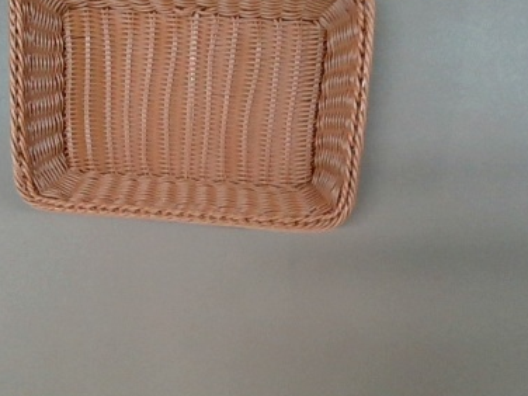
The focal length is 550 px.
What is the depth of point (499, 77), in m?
0.57
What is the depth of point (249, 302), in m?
0.64
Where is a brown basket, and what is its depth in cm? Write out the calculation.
Location: (188, 91)
Endpoints: (11, 78), (366, 104)
Size in pixels = √((366 - 11)² + (104 - 78)²) = 356 px
Physical size ≈ 34.5 cm
Depth = focal length · physical size / size in pixels = 550 · 34.5 / 356 = 53.3 cm
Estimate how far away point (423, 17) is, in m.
0.56
